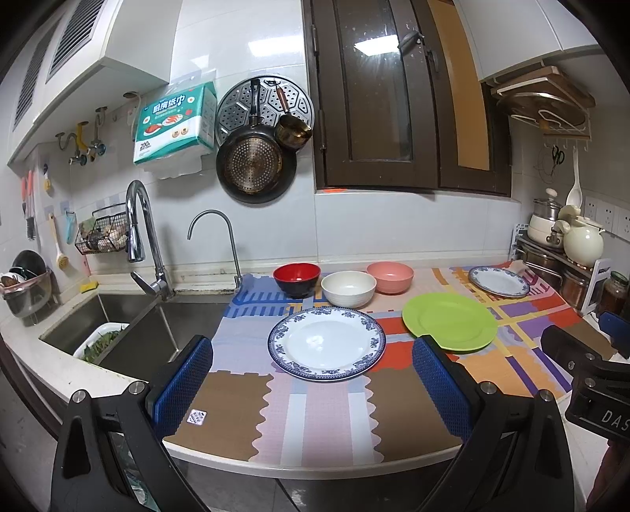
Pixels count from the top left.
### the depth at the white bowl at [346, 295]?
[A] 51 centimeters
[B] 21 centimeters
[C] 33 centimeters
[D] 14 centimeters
A

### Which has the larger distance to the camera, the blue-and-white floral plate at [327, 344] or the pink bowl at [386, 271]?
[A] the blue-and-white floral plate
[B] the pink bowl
B

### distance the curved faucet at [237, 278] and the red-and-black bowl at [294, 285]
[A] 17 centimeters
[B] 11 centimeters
A

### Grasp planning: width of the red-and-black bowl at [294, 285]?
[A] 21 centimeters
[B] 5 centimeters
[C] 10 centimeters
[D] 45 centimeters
C

